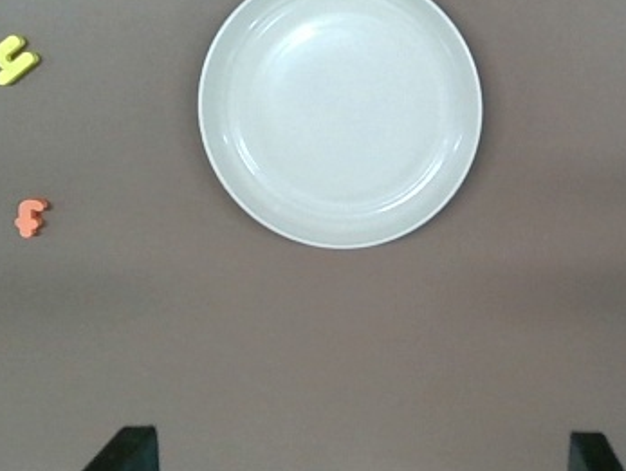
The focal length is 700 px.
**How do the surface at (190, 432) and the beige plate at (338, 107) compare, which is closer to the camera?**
The beige plate at (338, 107) sits closer.

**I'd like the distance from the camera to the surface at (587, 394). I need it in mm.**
Roughly 554 millimeters.

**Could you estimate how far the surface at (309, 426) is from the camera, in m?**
Its depth is about 0.593 meters.

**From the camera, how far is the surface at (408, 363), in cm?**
The camera is 56.5 centimeters from the surface at (408, 363).

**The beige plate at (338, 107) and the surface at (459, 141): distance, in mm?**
91 millimeters

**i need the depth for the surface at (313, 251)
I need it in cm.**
About 54.7 centimeters.

